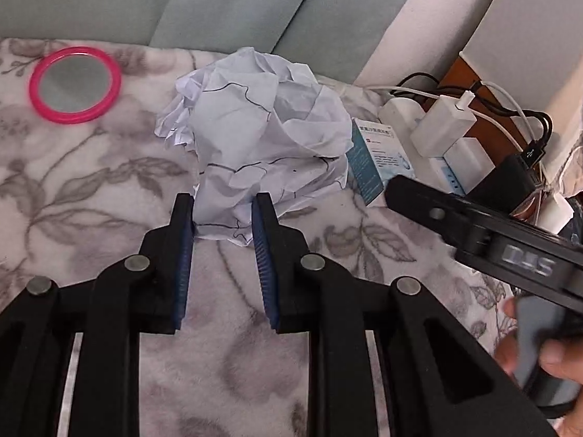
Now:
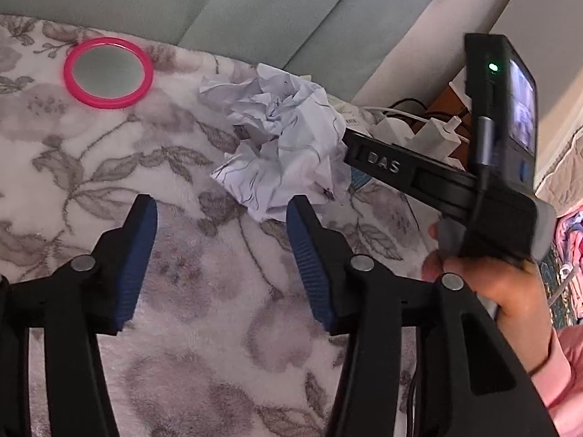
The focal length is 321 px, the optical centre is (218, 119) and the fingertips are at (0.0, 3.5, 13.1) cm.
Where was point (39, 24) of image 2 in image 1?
[5, 43]
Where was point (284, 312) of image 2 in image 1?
[268, 338]
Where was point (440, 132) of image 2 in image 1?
[451, 110]
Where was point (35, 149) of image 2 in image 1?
out of view
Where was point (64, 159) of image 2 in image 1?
[27, 183]
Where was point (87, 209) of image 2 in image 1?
[49, 235]
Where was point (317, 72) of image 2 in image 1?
[307, 54]
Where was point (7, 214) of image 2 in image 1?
out of view
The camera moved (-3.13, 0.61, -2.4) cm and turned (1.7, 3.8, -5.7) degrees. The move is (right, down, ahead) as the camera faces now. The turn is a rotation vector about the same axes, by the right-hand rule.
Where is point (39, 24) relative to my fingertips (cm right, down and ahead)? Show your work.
Match in image 1: (5, 43)
Lens distortion: too large to triangulate
Depth by eye ≈ 23.1 cm
Right of the camera ≈ -15.1 cm
Down from the camera ≈ -8.0 cm
From the fingertips = (right, down, depth) - fingertips = (-15.1, -8.0, 23.1) - (0.0, 3.5, 13.1) = (-15.1, -11.5, 10.0) cm
Between the fingers? no
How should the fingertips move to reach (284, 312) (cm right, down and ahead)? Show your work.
Match in image 1: (268, 338)
Lens distortion: too large to triangulate
Depth by eye ≈ 15.2 cm
Right of the camera ≈ 3.7 cm
Down from the camera ≈ 10.7 cm
From the fingertips = (right, down, depth) - fingertips = (3.7, 10.7, 15.2) - (0.0, 3.5, 13.1) = (3.7, 7.2, 2.1) cm
Between the fingers? no
